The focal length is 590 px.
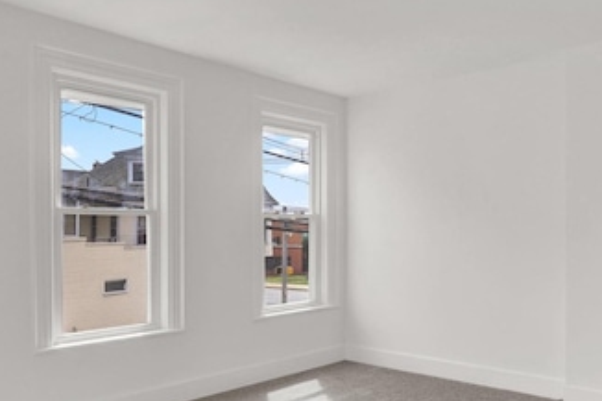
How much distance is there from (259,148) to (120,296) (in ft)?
5.18

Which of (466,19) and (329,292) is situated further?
(329,292)

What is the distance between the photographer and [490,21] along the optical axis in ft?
11.7

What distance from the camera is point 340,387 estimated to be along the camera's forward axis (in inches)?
179

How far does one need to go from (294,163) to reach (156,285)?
1778 millimetres

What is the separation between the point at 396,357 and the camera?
5.13 m

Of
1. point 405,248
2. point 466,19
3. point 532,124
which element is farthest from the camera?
point 405,248

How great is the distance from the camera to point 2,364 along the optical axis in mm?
3511

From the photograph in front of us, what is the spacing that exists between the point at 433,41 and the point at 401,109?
4.21 feet

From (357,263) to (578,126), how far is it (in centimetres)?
240

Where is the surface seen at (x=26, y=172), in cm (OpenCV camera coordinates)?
(-158, -15, 368)

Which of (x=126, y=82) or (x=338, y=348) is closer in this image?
(x=126, y=82)

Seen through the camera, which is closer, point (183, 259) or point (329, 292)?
point (183, 259)

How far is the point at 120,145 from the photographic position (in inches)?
169

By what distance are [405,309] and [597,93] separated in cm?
239

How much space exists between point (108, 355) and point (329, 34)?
2.53 m

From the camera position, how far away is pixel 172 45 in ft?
14.0

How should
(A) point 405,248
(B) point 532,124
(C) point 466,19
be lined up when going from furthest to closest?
1. (A) point 405,248
2. (B) point 532,124
3. (C) point 466,19

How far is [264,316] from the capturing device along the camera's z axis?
487cm

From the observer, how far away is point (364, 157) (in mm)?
5517

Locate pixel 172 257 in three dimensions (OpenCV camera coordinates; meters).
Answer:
(-0.90, 0.42, 4.34)

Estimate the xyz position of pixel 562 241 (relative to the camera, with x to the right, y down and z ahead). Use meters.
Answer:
(1.93, 0.30, 4.12)

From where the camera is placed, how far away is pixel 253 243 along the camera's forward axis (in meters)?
4.82
